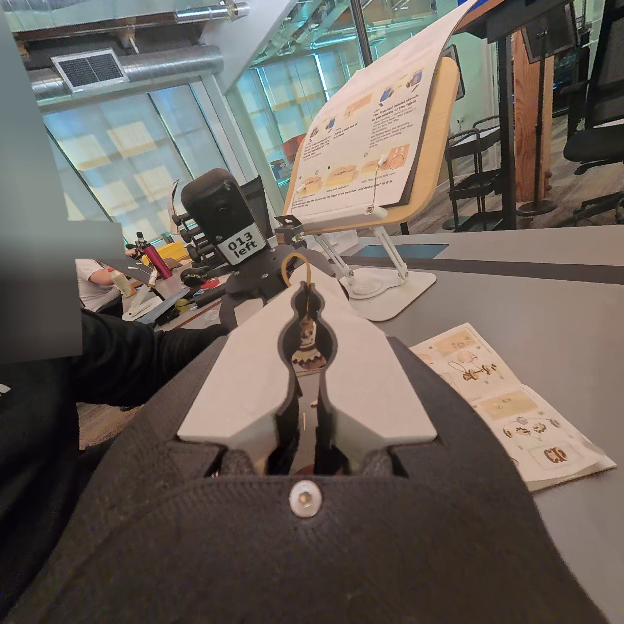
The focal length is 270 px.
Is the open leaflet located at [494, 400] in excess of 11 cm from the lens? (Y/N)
Y.

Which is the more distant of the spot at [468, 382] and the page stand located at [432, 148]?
The page stand located at [432, 148], it's more distant.

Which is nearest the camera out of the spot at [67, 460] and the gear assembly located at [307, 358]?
The closer one is the gear assembly located at [307, 358].

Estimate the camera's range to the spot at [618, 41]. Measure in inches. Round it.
About 53 in.

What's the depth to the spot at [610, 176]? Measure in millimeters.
2110 mm.

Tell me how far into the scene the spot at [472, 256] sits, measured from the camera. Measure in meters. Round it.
Roughly 0.54 m.

